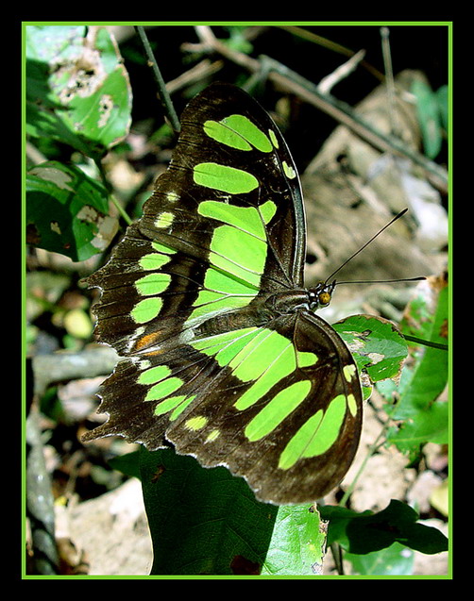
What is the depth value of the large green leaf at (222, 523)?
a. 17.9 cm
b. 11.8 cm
a
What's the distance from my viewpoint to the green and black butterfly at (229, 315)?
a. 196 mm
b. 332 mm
a
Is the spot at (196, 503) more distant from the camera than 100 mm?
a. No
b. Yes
b
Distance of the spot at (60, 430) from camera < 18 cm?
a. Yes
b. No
b
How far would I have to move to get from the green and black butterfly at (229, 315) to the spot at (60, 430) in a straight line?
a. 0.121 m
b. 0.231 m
a
